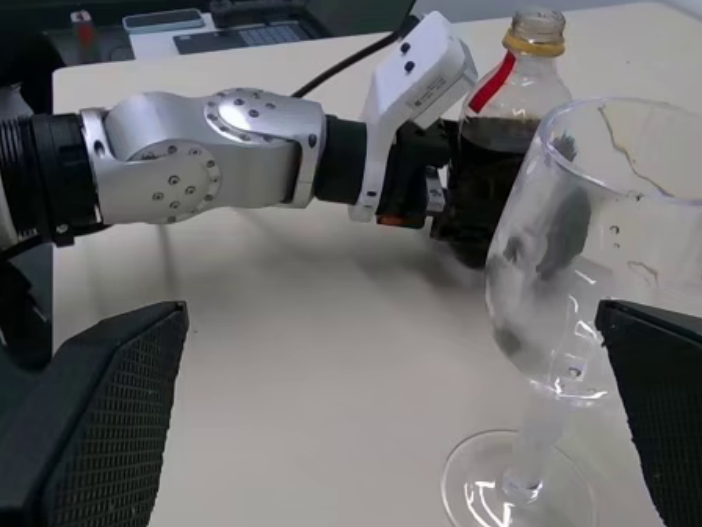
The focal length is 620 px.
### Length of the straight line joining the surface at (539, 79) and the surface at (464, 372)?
16 centimeters

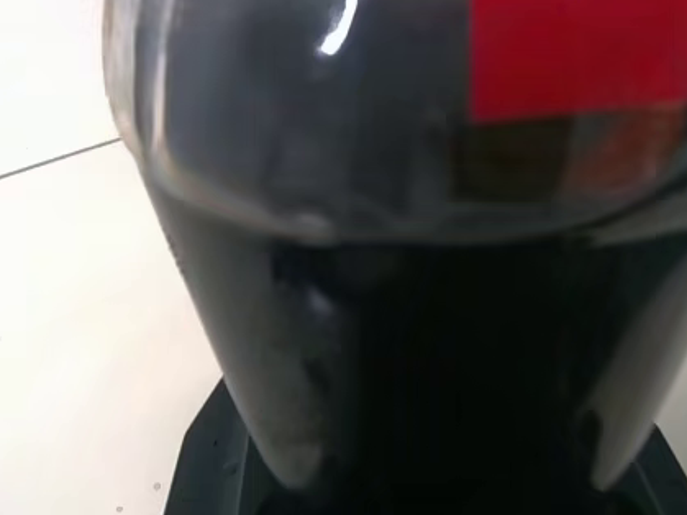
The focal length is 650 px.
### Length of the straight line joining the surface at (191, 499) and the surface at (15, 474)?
12 centimeters

